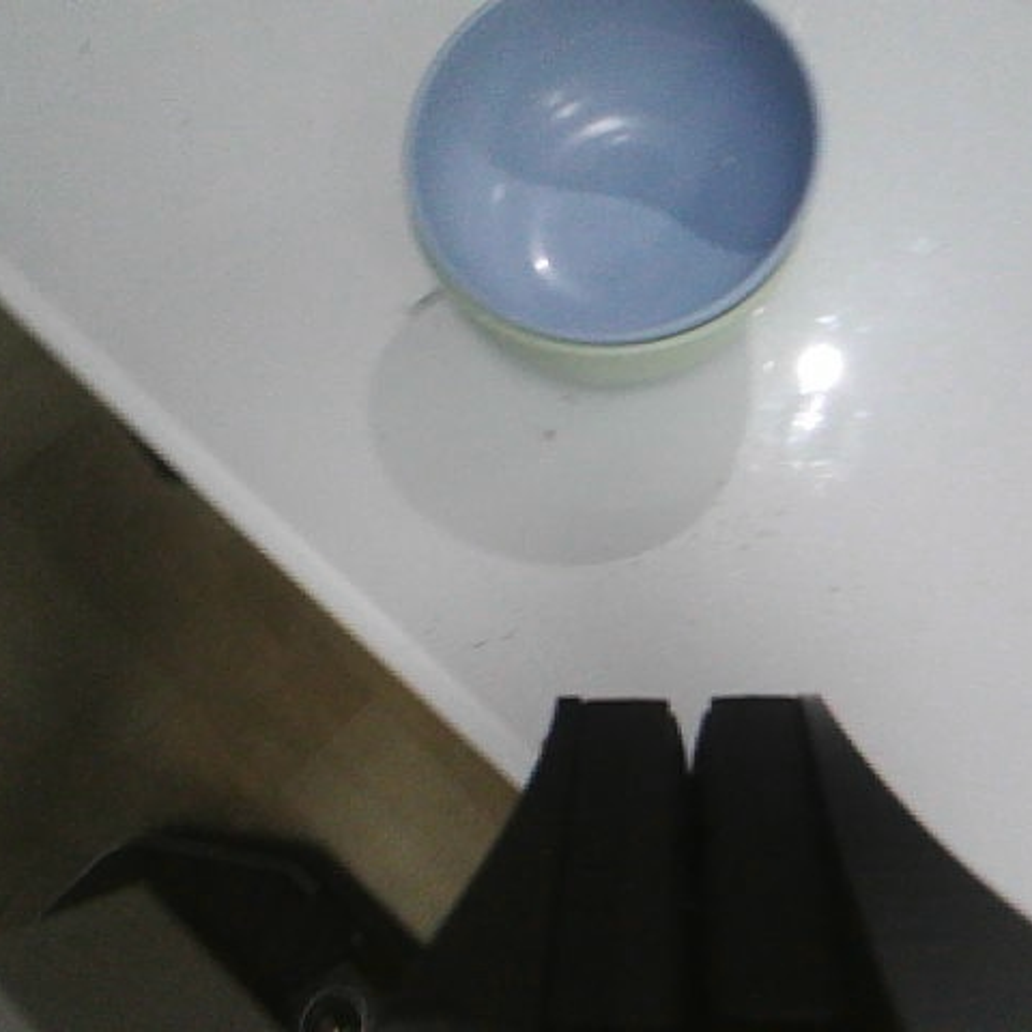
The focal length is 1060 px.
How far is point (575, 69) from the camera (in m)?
0.383
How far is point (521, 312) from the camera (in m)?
0.373
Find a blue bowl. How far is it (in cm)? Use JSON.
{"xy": [613, 151], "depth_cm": 40.0}
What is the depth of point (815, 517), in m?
0.375
